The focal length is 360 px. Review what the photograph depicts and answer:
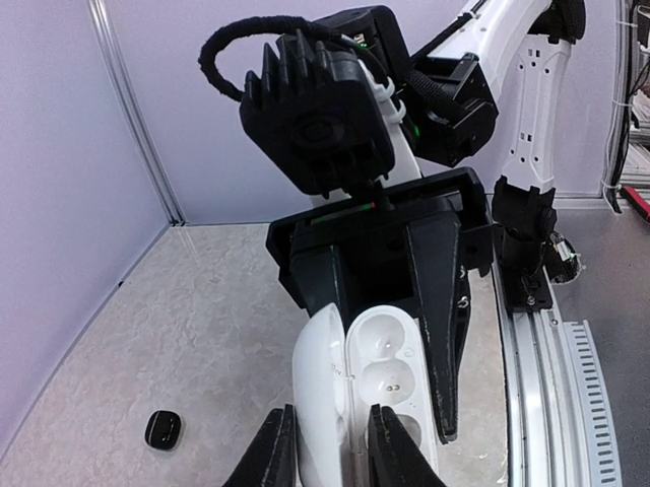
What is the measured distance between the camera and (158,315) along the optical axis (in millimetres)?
577

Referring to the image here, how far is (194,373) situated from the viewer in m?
0.461

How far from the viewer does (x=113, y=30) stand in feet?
1.999

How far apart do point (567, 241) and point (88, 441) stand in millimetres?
803

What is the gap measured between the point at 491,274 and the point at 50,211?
77.9cm

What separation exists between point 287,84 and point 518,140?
37.7 cm

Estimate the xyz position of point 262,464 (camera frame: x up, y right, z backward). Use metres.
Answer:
(-0.046, -0.013, -0.065)

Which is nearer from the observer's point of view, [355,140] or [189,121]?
[355,140]

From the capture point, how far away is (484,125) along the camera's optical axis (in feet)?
0.734

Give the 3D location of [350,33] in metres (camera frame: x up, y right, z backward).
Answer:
(0.108, 0.013, -0.163)

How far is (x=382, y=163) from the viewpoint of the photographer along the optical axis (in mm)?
128

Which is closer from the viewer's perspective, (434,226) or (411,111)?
(434,226)

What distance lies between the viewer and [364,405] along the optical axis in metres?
0.098

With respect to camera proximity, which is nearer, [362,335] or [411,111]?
[362,335]

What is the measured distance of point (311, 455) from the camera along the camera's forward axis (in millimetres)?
78

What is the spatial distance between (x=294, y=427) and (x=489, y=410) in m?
0.346

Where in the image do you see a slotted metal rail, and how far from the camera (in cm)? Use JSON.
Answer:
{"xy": [554, 386], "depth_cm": 33.6}

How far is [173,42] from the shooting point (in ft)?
2.018
